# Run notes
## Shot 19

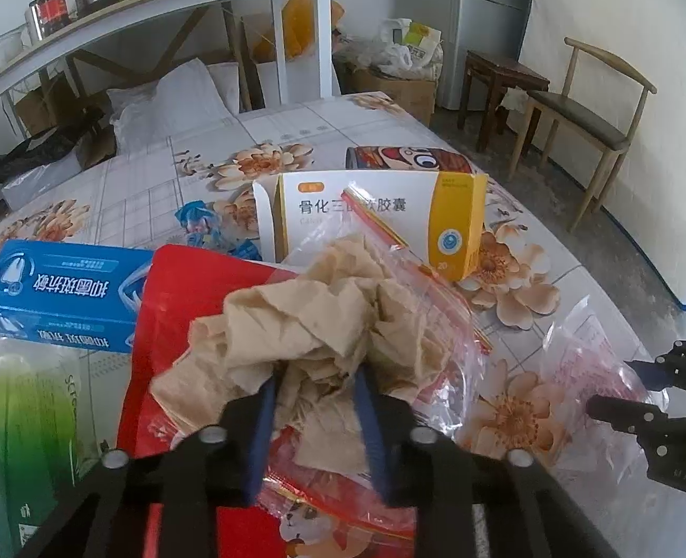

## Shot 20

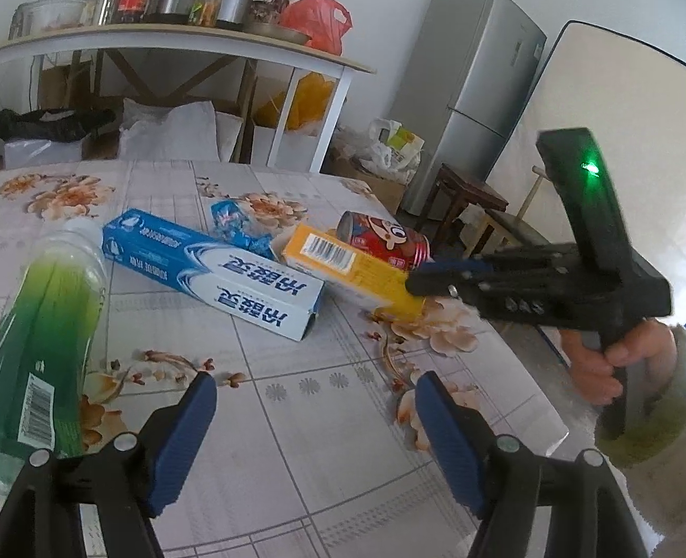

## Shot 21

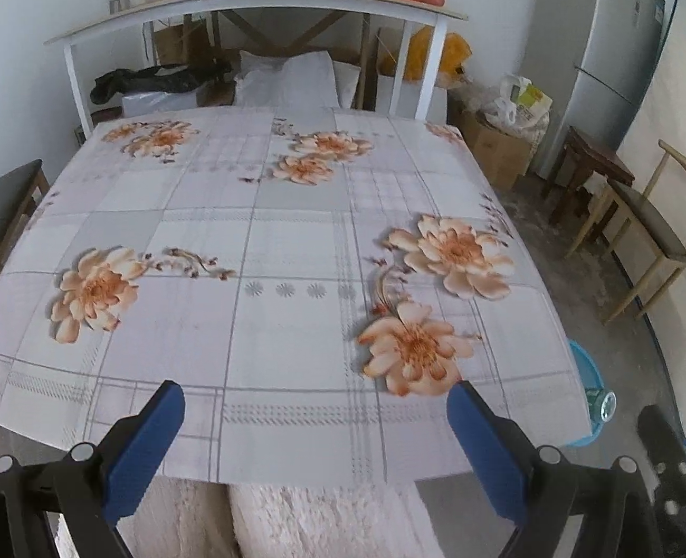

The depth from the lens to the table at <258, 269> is 0.261 m.
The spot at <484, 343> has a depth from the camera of 0.240 m.
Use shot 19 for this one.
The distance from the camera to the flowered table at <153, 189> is 0.297 m.
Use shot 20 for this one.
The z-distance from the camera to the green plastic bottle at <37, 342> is 0.095 m.
